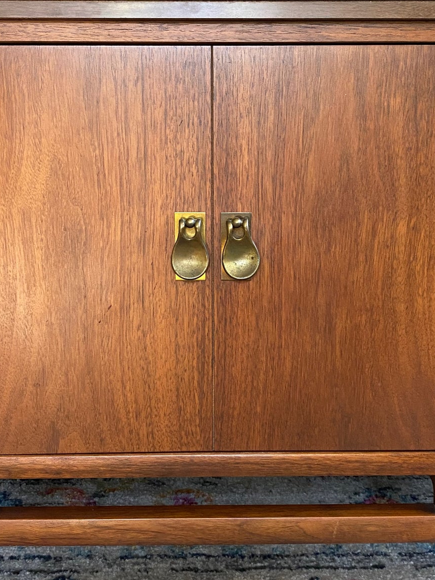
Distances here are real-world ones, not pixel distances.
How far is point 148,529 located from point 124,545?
0.05 metres

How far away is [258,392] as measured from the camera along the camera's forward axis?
27.6 inches

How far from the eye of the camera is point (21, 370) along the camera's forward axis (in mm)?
691

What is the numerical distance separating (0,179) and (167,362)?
0.29 metres

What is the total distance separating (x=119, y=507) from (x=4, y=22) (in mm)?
586

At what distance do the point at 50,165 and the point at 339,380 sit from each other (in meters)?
0.42

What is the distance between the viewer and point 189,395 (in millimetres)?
702

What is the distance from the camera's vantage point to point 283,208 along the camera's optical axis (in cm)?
67

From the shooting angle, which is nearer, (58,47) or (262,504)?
(58,47)

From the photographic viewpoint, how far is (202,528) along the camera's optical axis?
71 centimetres

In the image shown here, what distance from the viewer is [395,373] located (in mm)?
700

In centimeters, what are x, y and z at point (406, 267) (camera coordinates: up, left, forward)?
(3, -22, 68)

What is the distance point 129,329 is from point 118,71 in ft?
0.96

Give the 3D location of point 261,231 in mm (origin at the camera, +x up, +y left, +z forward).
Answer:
(69, -51, 672)

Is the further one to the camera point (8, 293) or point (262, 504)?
point (262, 504)

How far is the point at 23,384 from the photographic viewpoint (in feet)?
2.28

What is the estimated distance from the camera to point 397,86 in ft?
2.12

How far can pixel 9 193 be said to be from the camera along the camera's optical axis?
657mm

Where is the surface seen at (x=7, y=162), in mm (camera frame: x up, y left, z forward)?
(144, 238, 651)

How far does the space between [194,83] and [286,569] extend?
2.07 ft
